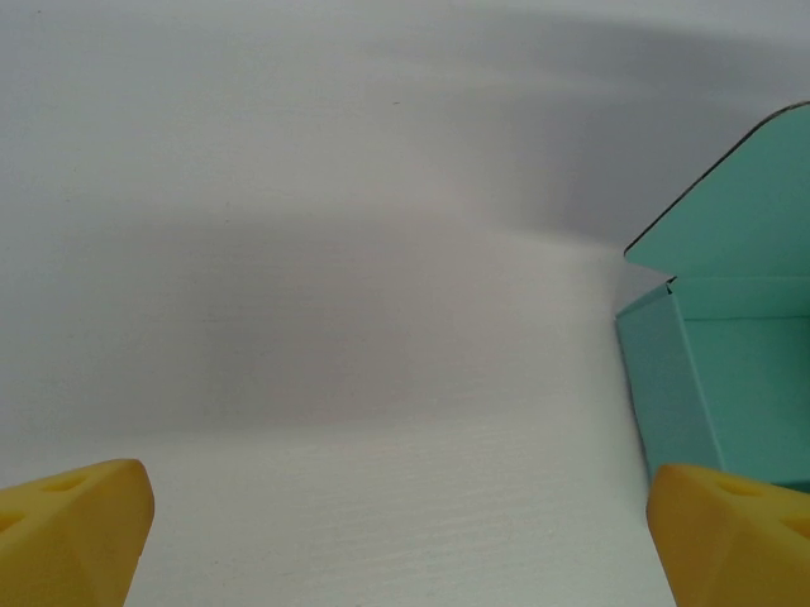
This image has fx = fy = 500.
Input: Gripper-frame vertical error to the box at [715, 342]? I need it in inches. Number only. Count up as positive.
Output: -2
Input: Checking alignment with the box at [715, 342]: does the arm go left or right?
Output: right
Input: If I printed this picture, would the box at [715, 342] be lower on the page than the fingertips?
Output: no
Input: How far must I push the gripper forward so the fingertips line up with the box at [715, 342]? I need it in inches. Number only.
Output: 6
